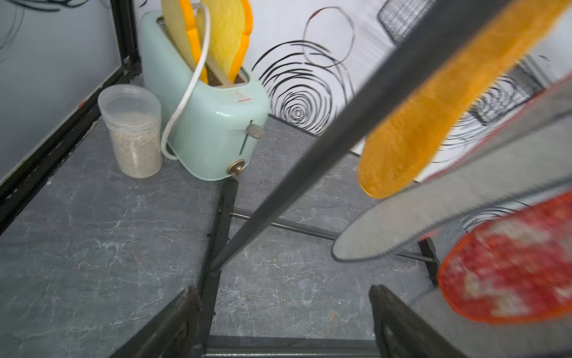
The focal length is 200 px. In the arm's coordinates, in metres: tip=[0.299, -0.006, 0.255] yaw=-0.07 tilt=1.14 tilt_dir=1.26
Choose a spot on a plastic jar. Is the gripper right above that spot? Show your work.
Plastic jar: pixel (130, 107)
Spot straight below the gripper: (204, 318)
Error right in the picture: about -0.153 m
Error up in the picture: about 0.208 m
Picture right, in the arm's axes = (cos(yaw), sin(yaw)) = (cos(-0.07), sin(-0.07)) = (0.998, -0.070)
Picture up, in the arm's axes = (-sin(yaw), cos(yaw)) = (0.070, 0.998)
Move = error right * picture right + error up * picture up = -0.153 * (0.998, -0.070) + 0.208 * (0.070, 0.998) = (-0.138, 0.218) m
Target = tip + move = (0.299, -0.006) + (-0.138, 0.218) = (0.161, 0.212) m
Distance to move = sqrt((-0.138)^2 + 0.218^2) = 0.258 m
Lined up (within 0.02 m)? 0.258 >= 0.02, so no
